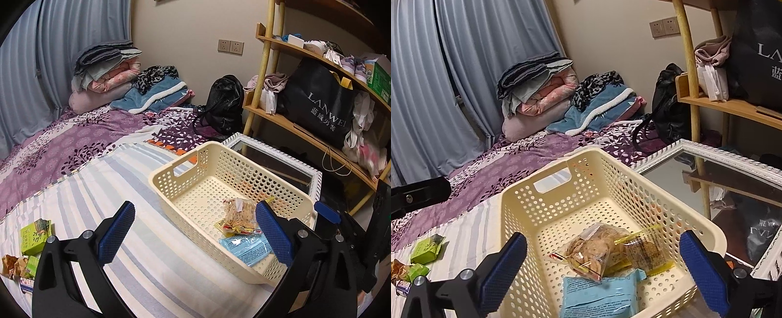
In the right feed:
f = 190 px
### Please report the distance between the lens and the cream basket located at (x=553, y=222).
approx. 357 mm

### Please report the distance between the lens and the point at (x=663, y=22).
approx. 677 mm

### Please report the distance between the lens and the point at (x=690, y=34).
approx. 377 mm

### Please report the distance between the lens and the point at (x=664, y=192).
approx. 188 mm

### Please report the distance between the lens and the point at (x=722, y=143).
approx. 642 mm

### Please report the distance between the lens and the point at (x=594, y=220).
approx. 329 mm

